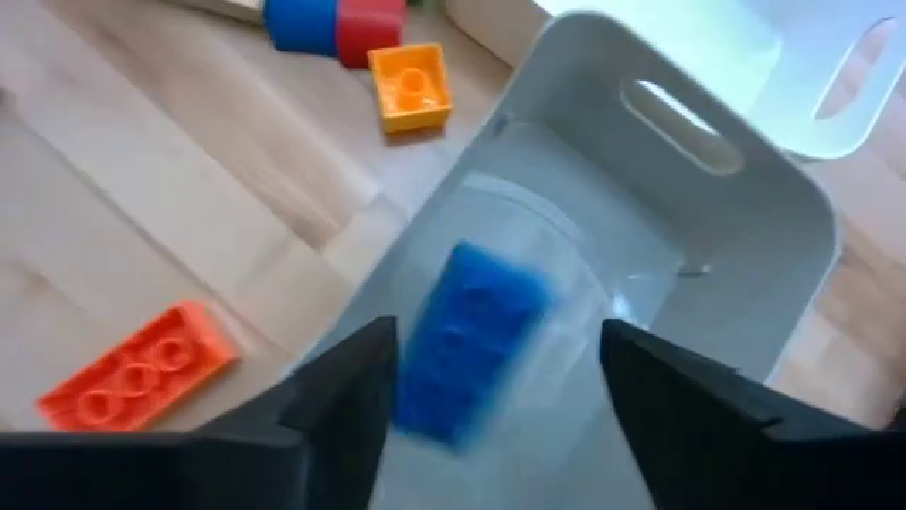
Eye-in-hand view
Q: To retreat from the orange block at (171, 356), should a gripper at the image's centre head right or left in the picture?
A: Right.
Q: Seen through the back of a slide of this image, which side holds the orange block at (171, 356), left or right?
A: Right.
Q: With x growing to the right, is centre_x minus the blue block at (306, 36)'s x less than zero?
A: No.
